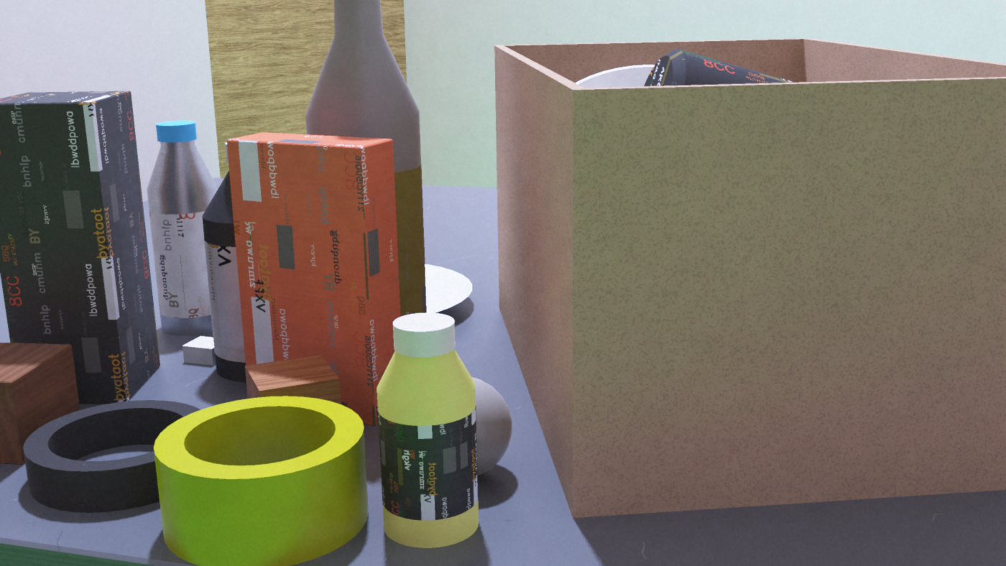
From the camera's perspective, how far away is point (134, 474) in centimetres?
57.8

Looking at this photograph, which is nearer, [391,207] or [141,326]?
[391,207]

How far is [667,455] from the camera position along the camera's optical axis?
560 millimetres

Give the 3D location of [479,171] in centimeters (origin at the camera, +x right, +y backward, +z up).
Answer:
(-10.3, -480.1, 49.4)

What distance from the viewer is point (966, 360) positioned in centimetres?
56.3

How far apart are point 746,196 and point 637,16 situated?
12.211 feet

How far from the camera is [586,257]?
1.729 ft

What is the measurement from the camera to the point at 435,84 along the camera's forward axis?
4.866 metres

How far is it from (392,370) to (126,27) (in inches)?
39.42

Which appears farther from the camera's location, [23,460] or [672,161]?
[23,460]

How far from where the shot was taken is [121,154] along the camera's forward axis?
72.5 cm

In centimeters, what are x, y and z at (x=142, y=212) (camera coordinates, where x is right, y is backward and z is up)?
(-25.4, -76.5, 5.0)

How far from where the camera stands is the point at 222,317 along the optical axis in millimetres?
758

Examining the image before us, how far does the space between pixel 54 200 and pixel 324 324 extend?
191 millimetres

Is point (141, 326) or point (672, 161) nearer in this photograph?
point (672, 161)

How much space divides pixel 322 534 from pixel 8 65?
2.805 feet

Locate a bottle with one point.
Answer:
(180,230)

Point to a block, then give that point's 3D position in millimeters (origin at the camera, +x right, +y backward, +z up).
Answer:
(200,351), at (-223, -800, -51)

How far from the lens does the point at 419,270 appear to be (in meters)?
0.743
